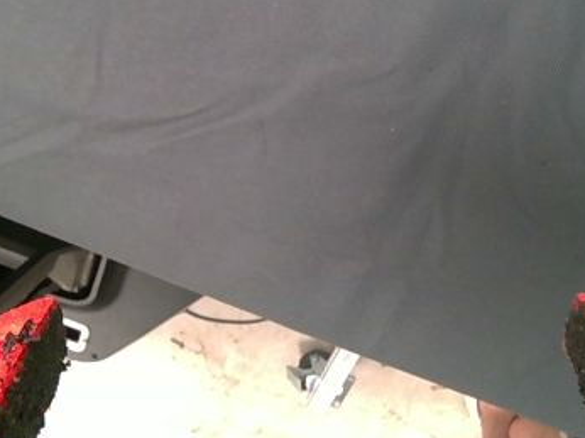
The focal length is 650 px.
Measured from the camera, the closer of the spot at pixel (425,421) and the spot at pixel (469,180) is the spot at pixel (469,180).
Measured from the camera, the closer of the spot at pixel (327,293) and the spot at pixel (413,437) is the spot at pixel (327,293).
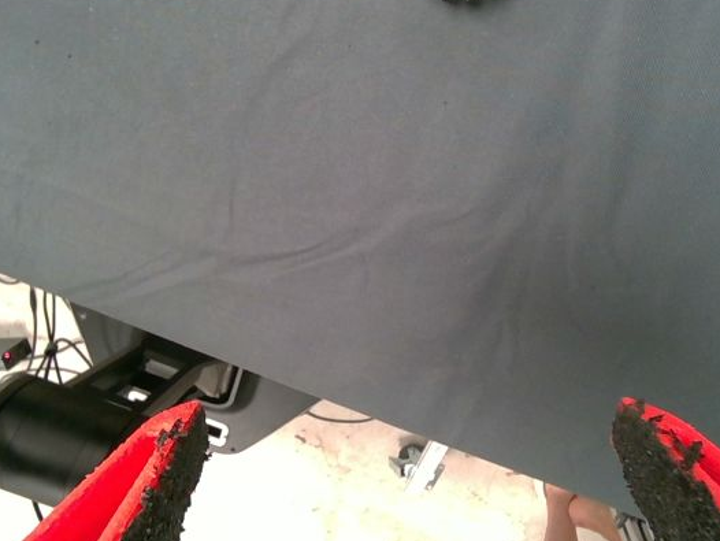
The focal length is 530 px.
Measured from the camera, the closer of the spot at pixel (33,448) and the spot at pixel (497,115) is the spot at pixel (497,115).
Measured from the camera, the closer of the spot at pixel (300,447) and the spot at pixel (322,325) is the spot at pixel (322,325).
